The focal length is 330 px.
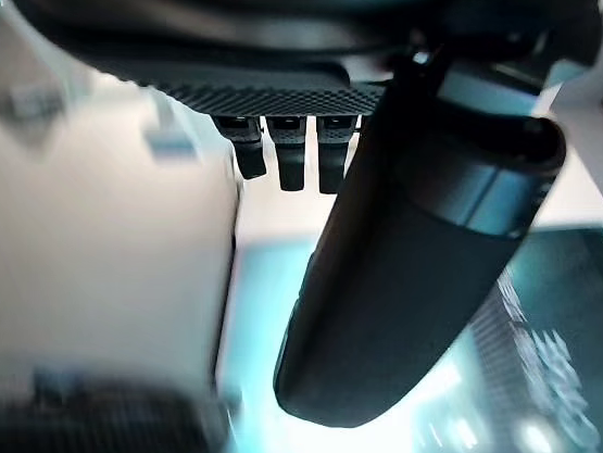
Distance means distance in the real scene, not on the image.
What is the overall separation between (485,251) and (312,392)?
0.051 metres

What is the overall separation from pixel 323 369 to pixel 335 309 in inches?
0.69

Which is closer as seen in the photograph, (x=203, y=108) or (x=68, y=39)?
(x=68, y=39)

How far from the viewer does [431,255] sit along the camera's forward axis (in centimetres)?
5.0

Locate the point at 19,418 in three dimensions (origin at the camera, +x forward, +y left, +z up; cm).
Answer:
(8.5, 7.0, -4.8)

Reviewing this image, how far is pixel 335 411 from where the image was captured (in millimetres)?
77

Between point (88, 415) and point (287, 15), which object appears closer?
point (287, 15)

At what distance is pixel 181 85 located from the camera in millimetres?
63

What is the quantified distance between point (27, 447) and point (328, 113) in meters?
0.108

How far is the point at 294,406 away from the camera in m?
0.081

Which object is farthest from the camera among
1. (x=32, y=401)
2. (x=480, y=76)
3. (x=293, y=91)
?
(x=32, y=401)

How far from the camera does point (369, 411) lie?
75 millimetres

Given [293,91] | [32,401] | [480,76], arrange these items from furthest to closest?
1. [32,401]
2. [293,91]
3. [480,76]

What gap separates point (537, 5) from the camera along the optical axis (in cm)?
4.0

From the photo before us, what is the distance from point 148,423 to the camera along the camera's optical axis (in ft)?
0.304

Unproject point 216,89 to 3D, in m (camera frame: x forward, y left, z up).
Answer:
(0.067, 0.017, 0.027)

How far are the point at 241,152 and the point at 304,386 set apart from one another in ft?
0.353

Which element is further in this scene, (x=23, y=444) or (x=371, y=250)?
(x=23, y=444)

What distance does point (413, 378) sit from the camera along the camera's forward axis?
0.066 metres

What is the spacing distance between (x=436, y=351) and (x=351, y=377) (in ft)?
0.061

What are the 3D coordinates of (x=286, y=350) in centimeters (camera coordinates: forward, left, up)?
(8.0, 0.4, -3.0)

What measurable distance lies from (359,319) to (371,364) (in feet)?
0.040

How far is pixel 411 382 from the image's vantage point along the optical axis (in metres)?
0.067
